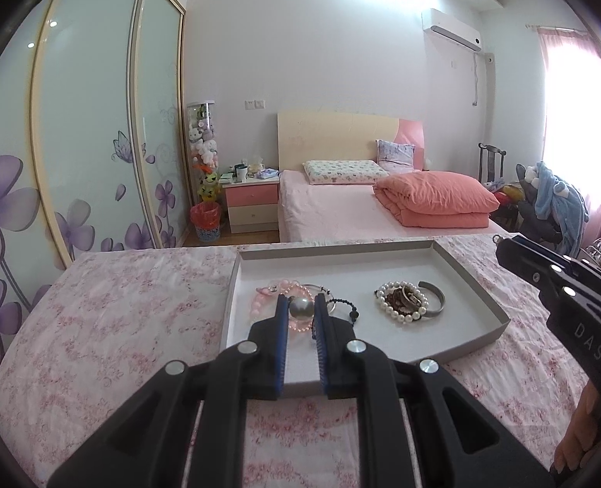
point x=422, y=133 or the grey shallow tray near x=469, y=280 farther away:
point x=422, y=133
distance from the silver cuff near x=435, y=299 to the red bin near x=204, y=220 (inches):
71.1
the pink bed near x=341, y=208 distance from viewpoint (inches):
53.1
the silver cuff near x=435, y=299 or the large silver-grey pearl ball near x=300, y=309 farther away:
silver cuff
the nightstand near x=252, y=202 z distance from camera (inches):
74.5
